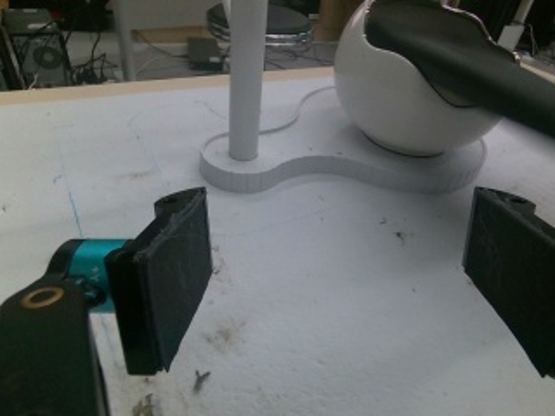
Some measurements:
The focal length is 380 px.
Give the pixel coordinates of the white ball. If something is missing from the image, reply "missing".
406,96
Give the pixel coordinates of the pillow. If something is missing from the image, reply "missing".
missing
